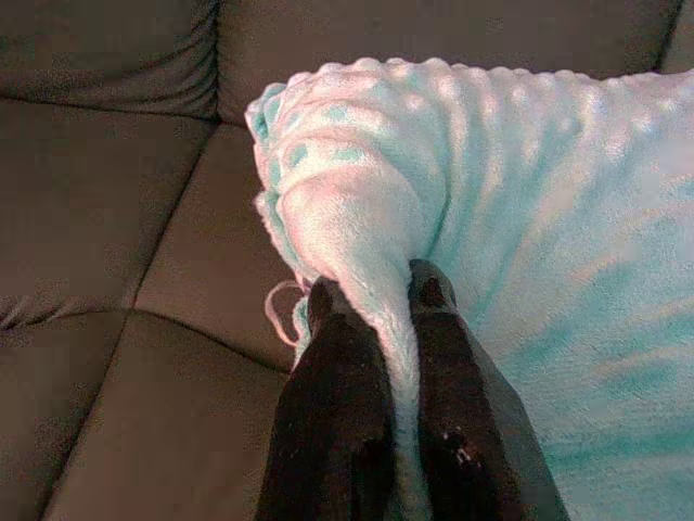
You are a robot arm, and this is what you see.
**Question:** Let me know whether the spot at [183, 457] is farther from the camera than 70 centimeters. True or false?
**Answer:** False

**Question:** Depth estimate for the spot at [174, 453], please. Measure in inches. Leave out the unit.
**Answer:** 11.6

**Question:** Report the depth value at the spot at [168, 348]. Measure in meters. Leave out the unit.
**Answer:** 0.344

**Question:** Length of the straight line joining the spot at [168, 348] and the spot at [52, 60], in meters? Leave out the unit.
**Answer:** 0.368

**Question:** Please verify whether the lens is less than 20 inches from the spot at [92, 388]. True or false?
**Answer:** True

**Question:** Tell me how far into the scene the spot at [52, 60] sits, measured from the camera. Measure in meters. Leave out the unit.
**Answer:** 0.473

